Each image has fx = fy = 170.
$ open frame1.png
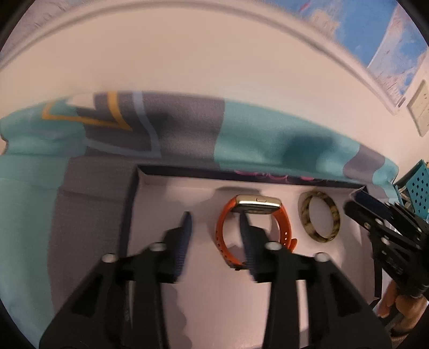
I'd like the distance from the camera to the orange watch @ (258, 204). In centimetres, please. 12.8
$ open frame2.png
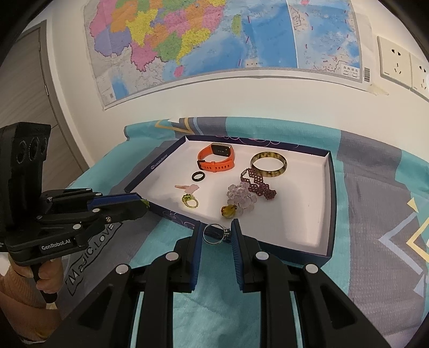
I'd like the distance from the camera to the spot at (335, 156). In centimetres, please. 26.5
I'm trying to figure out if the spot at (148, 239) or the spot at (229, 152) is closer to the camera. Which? spot at (148, 239)
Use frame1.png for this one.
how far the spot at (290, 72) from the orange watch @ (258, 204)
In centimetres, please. 13.6
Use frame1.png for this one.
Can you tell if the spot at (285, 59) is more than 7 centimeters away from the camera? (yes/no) yes
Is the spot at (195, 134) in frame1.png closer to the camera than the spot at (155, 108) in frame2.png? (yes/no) yes
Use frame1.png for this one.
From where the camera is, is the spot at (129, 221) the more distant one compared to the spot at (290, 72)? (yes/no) no
